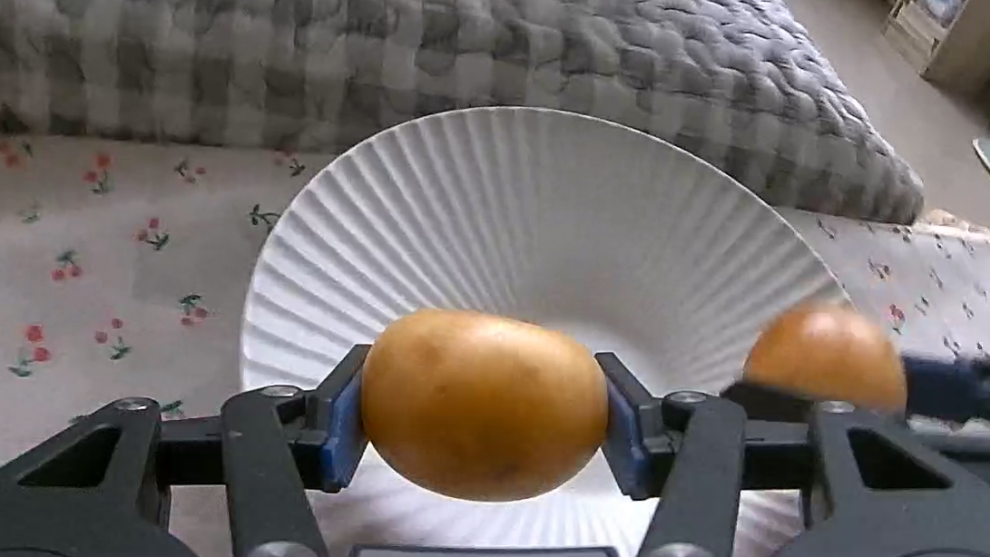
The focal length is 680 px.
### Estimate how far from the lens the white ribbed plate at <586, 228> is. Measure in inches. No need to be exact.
10 inches.

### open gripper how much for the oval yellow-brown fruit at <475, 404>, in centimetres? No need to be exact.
5 centimetres.

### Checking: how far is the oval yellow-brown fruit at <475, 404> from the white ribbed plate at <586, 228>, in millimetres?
147 millimetres.

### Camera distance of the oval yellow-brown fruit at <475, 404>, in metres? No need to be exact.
0.11 metres.

